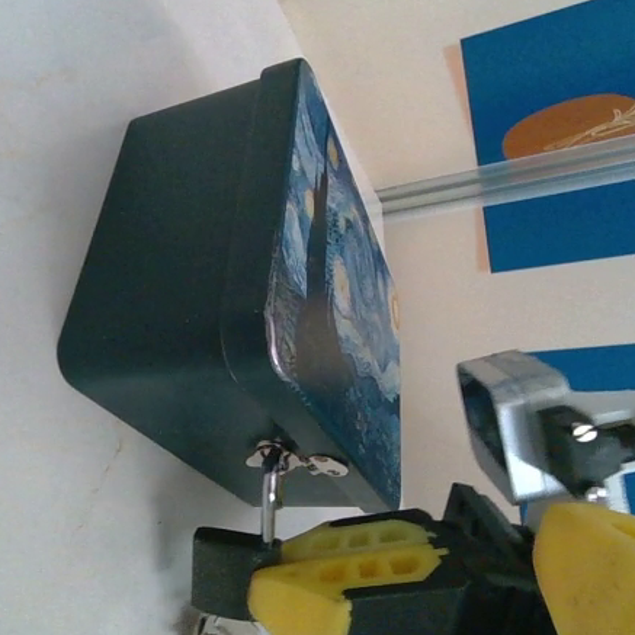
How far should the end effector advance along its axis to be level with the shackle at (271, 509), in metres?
0.082 metres
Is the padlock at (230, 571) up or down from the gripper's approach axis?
down
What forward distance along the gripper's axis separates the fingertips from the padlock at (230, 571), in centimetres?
7.0 centimetres
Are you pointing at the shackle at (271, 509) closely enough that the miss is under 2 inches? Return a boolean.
false
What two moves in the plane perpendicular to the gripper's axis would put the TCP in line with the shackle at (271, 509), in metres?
right: 0.009 metres, down: 0.077 metres
